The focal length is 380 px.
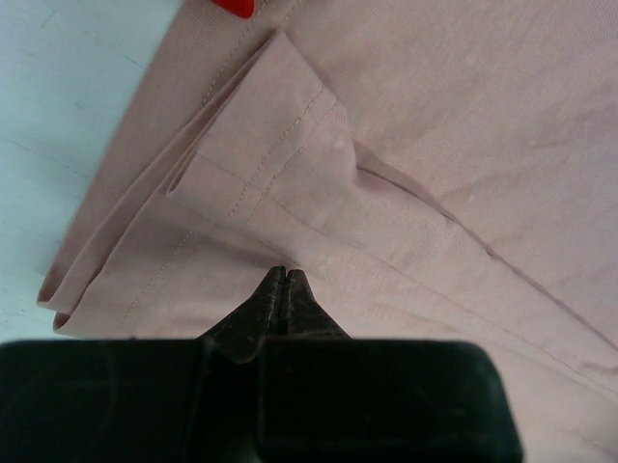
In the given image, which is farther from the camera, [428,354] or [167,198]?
[167,198]

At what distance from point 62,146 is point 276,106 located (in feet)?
0.233

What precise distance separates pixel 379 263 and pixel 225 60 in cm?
10.0

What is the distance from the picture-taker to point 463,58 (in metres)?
0.124

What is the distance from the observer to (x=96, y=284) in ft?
0.491

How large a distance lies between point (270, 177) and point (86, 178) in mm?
63

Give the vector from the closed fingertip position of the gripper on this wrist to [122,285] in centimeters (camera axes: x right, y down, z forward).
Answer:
(-6.7, 0.4, 0.3)

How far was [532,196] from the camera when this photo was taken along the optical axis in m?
0.163

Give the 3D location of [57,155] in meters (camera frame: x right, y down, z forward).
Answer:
(-0.080, -0.026, 0.124)

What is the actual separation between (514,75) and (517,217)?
2.57 inches

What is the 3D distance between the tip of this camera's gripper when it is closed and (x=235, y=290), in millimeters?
27

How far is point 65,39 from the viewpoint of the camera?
106mm

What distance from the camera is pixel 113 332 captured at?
16.5cm

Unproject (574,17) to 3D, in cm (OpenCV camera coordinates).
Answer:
(9.0, -7.2, 12.4)

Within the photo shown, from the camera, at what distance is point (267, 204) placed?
138mm

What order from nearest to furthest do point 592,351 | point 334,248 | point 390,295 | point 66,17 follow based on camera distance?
point 66,17 → point 334,248 → point 390,295 → point 592,351

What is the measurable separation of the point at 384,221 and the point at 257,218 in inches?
1.94

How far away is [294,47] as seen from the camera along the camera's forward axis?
11.5 cm

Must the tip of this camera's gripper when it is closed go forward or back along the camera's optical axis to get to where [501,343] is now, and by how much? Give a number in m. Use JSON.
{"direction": "forward", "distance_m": 0.064}

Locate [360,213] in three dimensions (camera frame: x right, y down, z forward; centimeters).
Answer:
(2.2, -0.8, 14.4)

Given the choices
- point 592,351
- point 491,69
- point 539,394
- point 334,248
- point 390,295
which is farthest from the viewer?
point 539,394

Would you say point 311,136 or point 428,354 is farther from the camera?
point 311,136

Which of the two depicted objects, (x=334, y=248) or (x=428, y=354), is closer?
(x=428, y=354)

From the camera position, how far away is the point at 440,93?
130 millimetres

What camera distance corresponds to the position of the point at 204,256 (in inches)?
5.97

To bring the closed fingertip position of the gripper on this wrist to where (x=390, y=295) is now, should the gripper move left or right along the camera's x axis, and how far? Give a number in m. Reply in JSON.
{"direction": "right", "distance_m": 0.047}

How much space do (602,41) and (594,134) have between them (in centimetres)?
3.6
